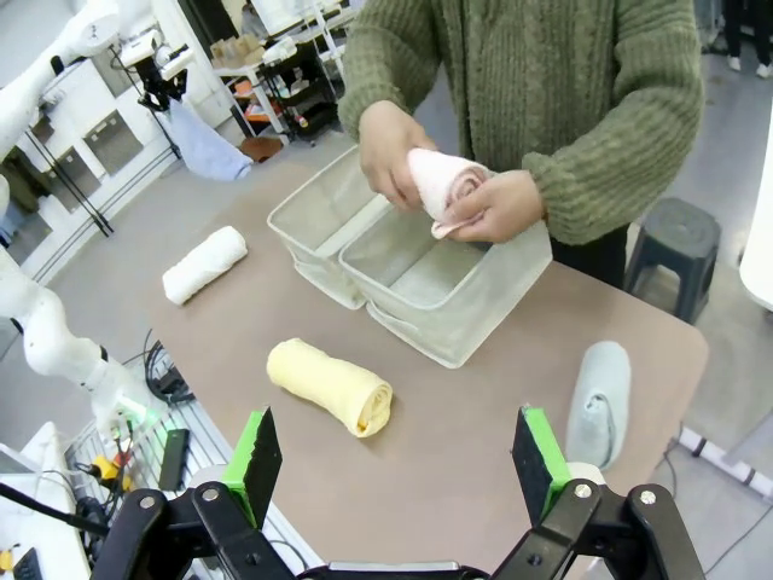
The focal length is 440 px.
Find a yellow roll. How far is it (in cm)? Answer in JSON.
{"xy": [355, 395], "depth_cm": 57.8}
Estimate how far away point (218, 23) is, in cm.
351.9
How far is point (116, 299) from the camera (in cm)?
274.5
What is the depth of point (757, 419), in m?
1.110
